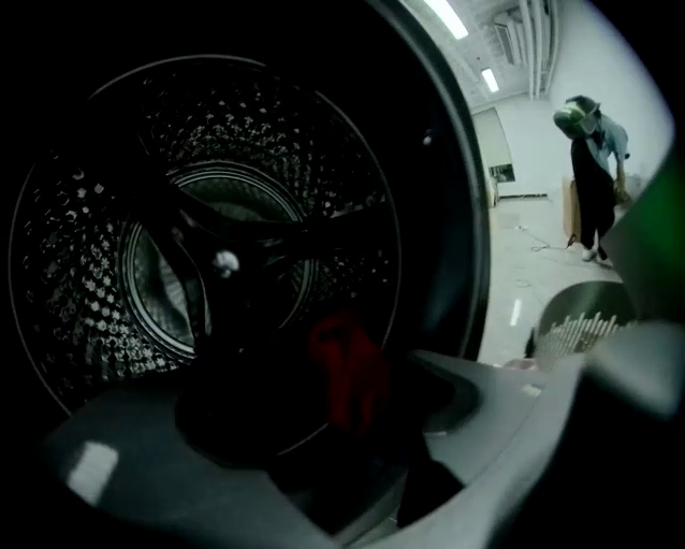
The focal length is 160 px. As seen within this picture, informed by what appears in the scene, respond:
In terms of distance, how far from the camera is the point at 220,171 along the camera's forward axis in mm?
322

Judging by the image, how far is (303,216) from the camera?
0.477m

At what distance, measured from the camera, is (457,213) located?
12.3 centimetres

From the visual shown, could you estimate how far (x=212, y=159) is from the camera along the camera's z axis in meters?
0.286

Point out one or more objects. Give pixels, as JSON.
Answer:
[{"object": "red garment", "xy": [349, 371]}, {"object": "drum", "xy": [160, 215]}]

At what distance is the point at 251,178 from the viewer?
378 mm

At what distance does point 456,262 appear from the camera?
0.139 metres

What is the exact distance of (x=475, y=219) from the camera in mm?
120

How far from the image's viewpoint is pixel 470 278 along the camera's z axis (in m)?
0.134
